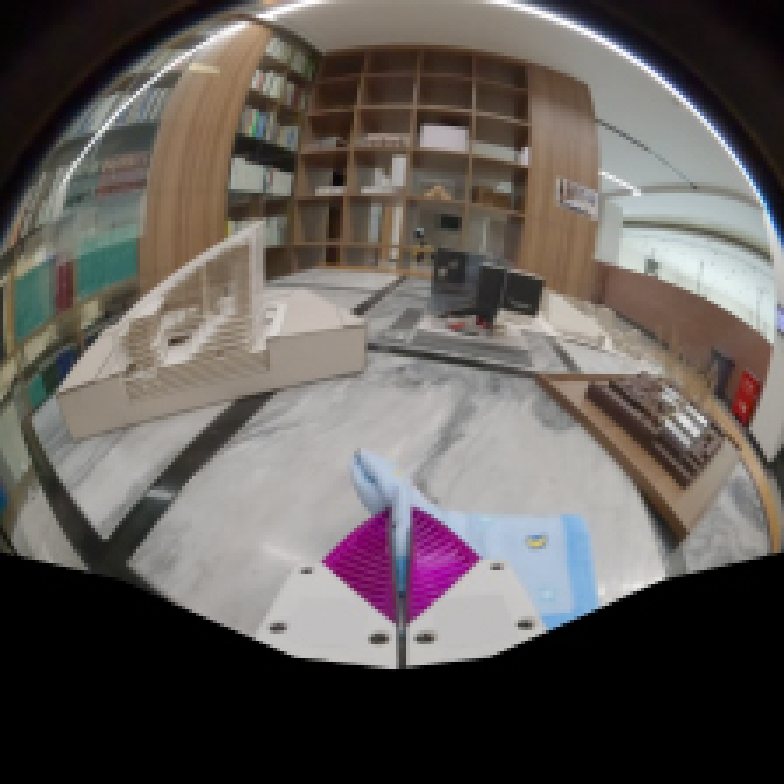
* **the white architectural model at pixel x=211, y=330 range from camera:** 37 cm
